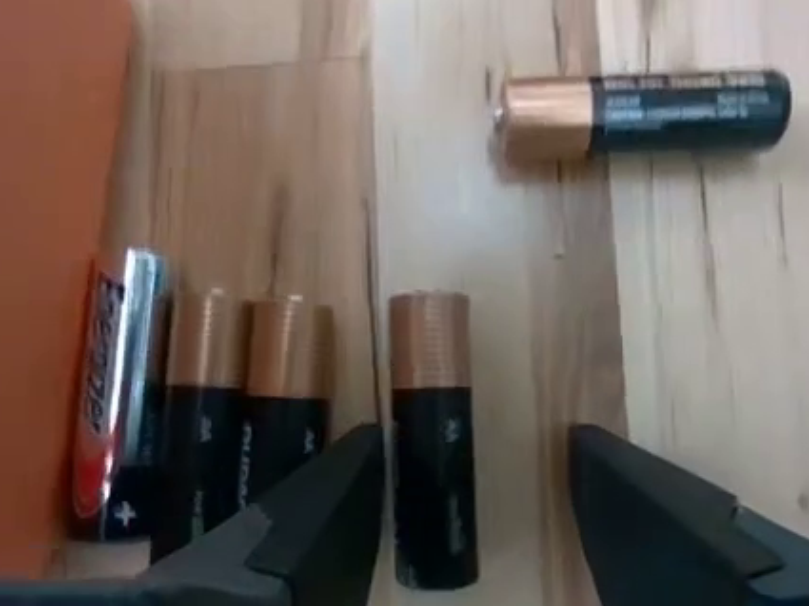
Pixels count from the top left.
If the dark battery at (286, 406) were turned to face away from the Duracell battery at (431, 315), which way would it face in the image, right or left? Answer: Left.
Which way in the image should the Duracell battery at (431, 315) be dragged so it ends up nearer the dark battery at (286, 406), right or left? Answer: Left.
